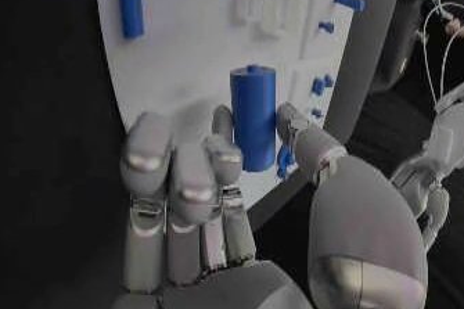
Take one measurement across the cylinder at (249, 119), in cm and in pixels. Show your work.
True size ~ 3.0 cm
Edge pixels: (233, 119), (274, 119)
Apparent size = 274 - 233 = 41 px
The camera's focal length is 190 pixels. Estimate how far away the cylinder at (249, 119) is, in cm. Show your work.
Depth = focal length * true size / apparent size = 190 * 3.0 / 41 = 13.9 cm
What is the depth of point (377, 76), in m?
1.176
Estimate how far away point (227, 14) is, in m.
0.140
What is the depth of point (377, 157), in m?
1.562
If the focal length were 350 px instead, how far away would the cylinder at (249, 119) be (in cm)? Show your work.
Depth = focal length * true size / apparent size = 350 * 3.0 / 41 = 25.6 cm
